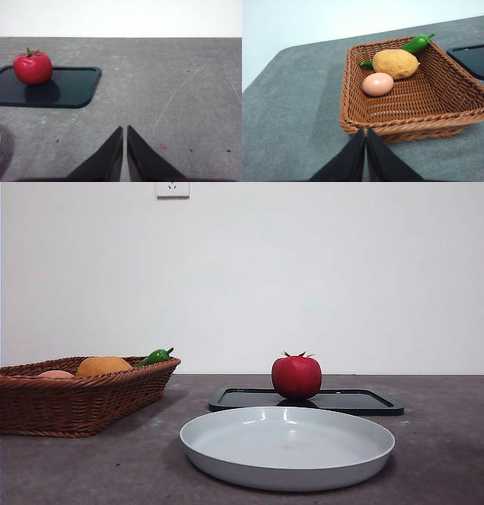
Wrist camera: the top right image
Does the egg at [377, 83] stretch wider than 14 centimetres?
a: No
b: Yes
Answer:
a
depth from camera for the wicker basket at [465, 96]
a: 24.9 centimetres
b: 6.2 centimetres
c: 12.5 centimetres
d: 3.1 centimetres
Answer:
a
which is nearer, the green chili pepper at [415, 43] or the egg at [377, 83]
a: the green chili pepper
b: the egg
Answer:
b
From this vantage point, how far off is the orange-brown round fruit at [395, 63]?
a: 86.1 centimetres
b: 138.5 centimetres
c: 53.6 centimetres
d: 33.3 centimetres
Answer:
d
